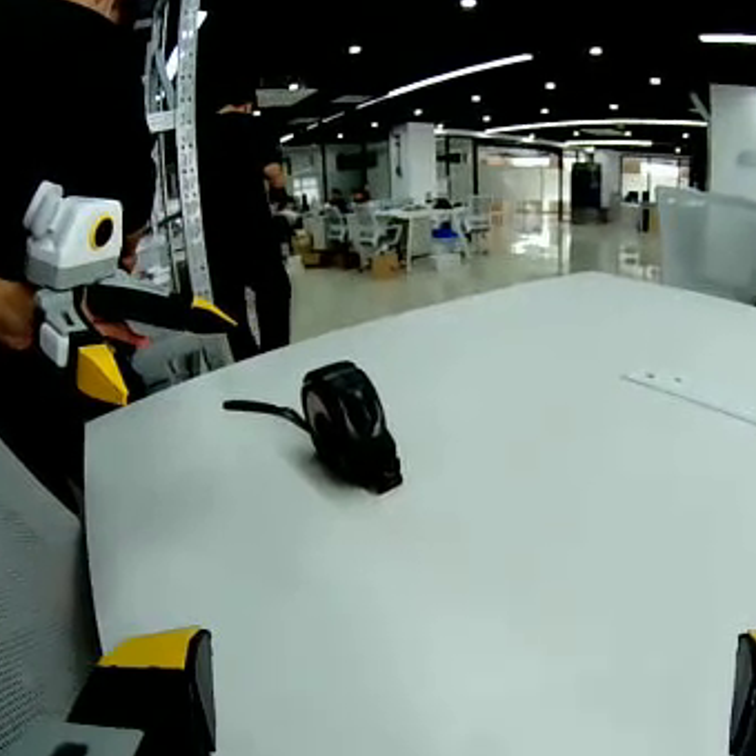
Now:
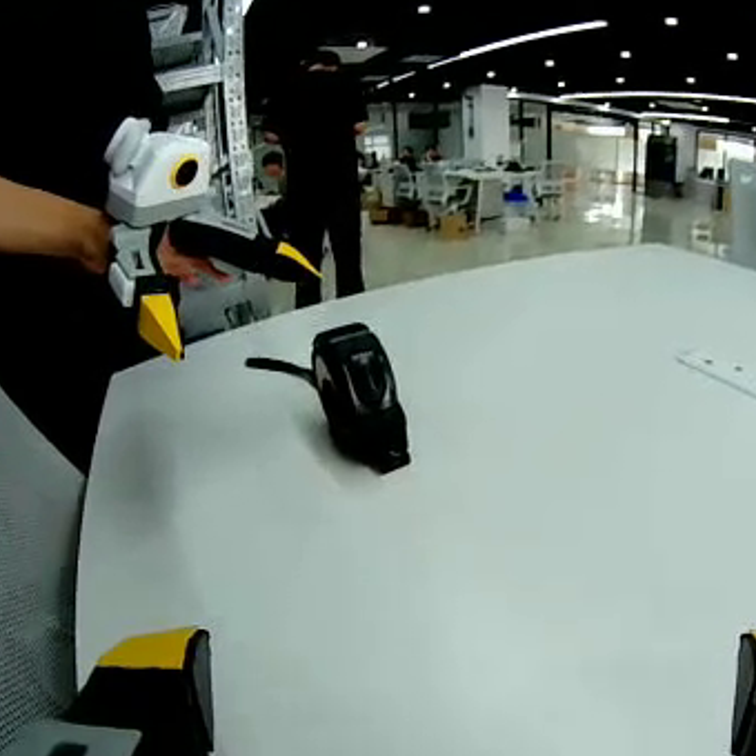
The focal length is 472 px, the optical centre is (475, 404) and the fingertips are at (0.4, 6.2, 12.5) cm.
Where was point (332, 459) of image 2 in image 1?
[326, 485]
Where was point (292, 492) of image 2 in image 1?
[287, 518]
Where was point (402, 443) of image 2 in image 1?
[394, 465]
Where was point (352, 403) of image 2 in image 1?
[348, 432]
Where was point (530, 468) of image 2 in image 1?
[510, 479]
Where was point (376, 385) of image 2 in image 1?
[370, 415]
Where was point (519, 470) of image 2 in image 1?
[501, 482]
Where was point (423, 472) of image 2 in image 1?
[416, 491]
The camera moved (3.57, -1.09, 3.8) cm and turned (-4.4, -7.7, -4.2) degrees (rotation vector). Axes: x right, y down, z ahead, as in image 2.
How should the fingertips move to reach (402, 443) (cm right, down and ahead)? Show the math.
Match in image 1: (394, 465)
Lens distortion: small
Without the rotation = (394, 465) rotated by (4.4, 7.7, 4.2) degrees = (456, 424)
Disparity in x = 456 - 402 = 54 px
Pixels from centre = 456 - 475 = -19 px
Depth = (focal length * move right - pixels from centre * move ahead) / disparity = (472 * 3.57 - (-19) * 3.8) / 54 = (1685.04 - (-72.2)) / 54 = 1757.24 / 54 = 32.5 cm
Right of the camera = (x - centre x) * depth / focal length = (402 - 475) * 32.5 / 472 = -5.0 cm
Down from the camera = (y - centre y) * depth / focal length = (443 - 404) * 32.5 / 472 = 2.7 cm
From the fingertips = (right, down, depth) - fingertips = (-5.0, 2.7, 32.5) - (0.4, 6.2, 12.5) = (-5.4, -3.5, 20.0) cm
Would closing now pinch that exact spot? no
